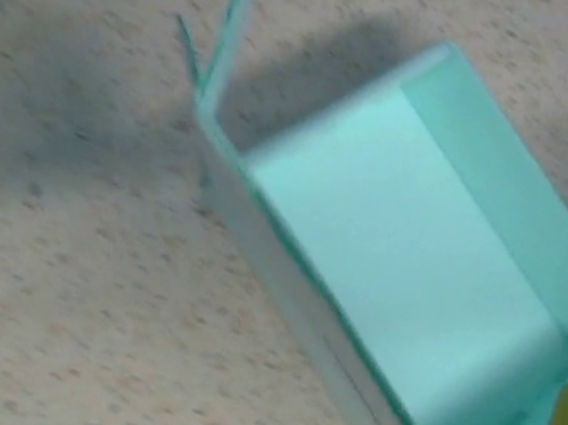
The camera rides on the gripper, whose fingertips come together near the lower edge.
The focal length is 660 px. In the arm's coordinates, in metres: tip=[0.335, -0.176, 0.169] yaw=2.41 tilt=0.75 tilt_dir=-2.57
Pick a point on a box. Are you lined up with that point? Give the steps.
Box: at (432, 274)
Going straight down, the gripper lands at: (118, 363)
Error right in the image: about 0.125 m
Error up in the image: about 0.036 m
Image right, in the arm's axes = (cos(yaw), sin(yaw)) = (cos(2.41), sin(2.41)) = (-0.744, 0.668)
Image up, in the arm's axes = (-sin(yaw), cos(yaw)) = (-0.668, -0.744)
Move = error right * image right + error up * image up = 0.125 * (-0.744, 0.668) + 0.036 * (-0.668, -0.744) = (-0.117, 0.057) m
New position = tip + move = (0.335, -0.176) + (-0.117, 0.057) = (0.218, -0.119) m
Distance to move = sqrt((-0.117)^2 + 0.057^2) = 0.130 m
Lined up (within 0.02 m)? 0.130 >= 0.02, so no
